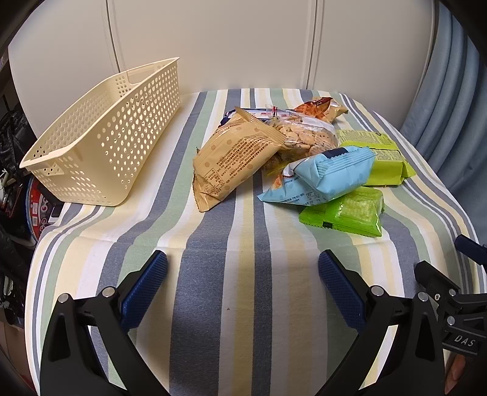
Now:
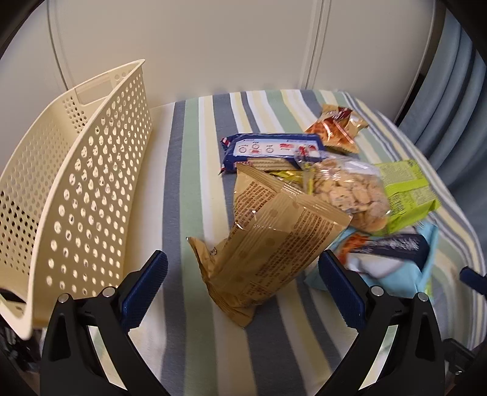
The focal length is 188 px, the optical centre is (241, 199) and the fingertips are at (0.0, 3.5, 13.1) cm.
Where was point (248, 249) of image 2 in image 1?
[216, 145]
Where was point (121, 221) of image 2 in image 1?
[142, 153]
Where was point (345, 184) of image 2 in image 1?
[295, 130]
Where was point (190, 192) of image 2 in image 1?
[197, 140]
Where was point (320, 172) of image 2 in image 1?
[280, 121]
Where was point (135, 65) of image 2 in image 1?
[173, 59]
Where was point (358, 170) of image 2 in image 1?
[312, 123]
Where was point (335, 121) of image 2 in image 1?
[313, 104]
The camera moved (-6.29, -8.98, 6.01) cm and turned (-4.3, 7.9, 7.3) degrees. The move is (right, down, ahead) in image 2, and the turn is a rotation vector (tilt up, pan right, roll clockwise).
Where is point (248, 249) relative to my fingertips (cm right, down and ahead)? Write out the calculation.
Match in image 1: (216, 145)
Lens distortion: small
Without the rotation = (216, 145) rotated by (4.3, -7.9, -7.3) degrees = (180, 133)
Disparity in y = 133 − 249 = -116 px
Pixels from centre = 133 − 199 = -66 px
Depth = (focal length × move down − pixels from centre × move ahead) / disparity = (188 × (-8.98) − (-66) × 6.01) / (-116) = (-1688.24 − (-396.66)) / (-116) = -1291.58 / (-116) = 11.1 cm
Right of the camera = (x − centre x) × depth / focal length = (248 − 241) × 11.1 / 188 = 0.4 cm
Down from the camera = (y − centre y) × depth / focal length = (249 − 199) × 11.1 / 188 = 3.0 cm
From the fingertips = (right, down, depth) − fingertips = (0.4, 3.0, 11.1) − (0.0, 3.5, 13.1) = (0.4, -0.5, -2.0) cm
Between the fingers? yes
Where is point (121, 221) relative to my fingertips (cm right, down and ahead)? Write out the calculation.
Match in image 1: (142, 153)
Lens distortion: too large to triangulate
Depth by eye ≈ 14.6 cm
Right of the camera ≈ -10.9 cm
Down from the camera ≈ 2.0 cm
From the fingertips = (right, down, depth) − fingertips = (-10.9, 2.0, 14.6) − (0.0, 3.5, 13.1) = (-10.9, -1.5, 1.5) cm
Between the fingers? no
